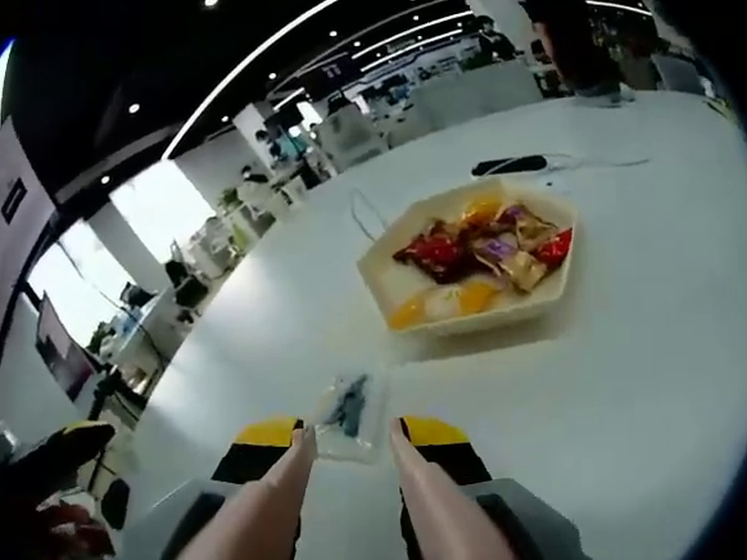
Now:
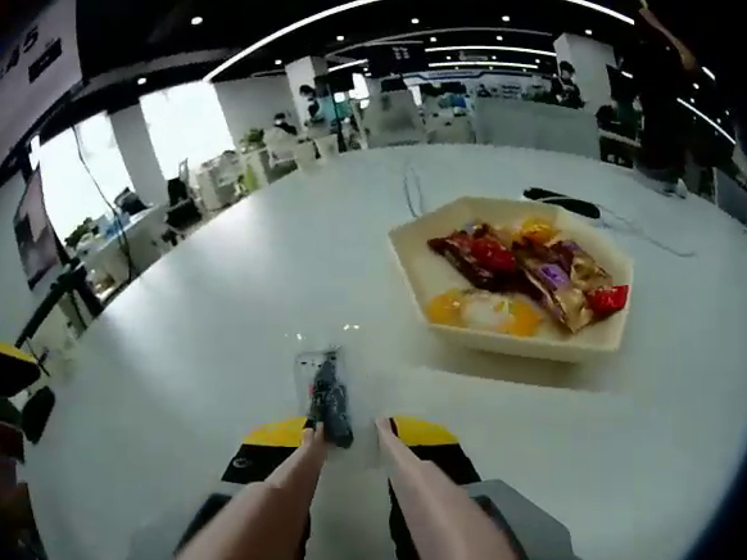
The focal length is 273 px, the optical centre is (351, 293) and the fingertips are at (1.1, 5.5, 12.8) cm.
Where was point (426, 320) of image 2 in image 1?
[392, 329]
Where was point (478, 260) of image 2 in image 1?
[431, 259]
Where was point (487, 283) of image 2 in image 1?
[443, 276]
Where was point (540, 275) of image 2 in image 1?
[486, 252]
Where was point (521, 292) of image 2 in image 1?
[477, 271]
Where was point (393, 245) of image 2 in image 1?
[360, 273]
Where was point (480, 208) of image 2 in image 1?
[431, 208]
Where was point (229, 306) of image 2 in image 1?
[253, 364]
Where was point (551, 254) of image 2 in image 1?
[498, 227]
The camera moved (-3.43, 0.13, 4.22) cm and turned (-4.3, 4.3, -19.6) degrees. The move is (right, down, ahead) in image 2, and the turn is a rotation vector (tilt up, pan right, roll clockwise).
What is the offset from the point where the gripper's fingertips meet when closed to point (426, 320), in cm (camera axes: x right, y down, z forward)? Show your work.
In image 1: (392, 329)
Lens distortion: small
With the camera's turn undone = (392, 329) rotated by (4.3, -4.3, 19.6) degrees = (361, 317)
Shift in x = 361 − 426 = -65 px
Pixels from centre = 361 − 351 = 10 px
Depth = (focal length × move right − pixels from centre × move ahead) ÷ shift = (273 × (-3.43) − 10 × 4.22) ÷ (-65) = (-936.39 − 42.2) ÷ (-65) = -978.59 ÷ (-65) = 15.1 cm
Right of the camera ≈ 4.3 cm
Down from the camera ≈ 1.5 cm
From the fingertips = (right, down, depth) − fingertips = (4.3, 1.5, 15.1) − (1.1, 5.5, 12.8) = (3.2, -4.0, 2.3) cm
Is that point where the fingertips would close? no
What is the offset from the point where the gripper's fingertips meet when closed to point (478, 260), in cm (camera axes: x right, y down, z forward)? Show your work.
In image 1: (431, 259)
Lens distortion: too large to triangulate
Depth by eye ≈ 18.9 cm
Right of the camera ≈ 9.5 cm
Down from the camera ≈ -2.5 cm
From the fingertips = (right, down, depth) − fingertips = (9.5, -2.5, 18.9) − (1.1, 5.5, 12.8) = (8.4, -8.0, 6.1) cm
Is that point where the fingertips would close? no
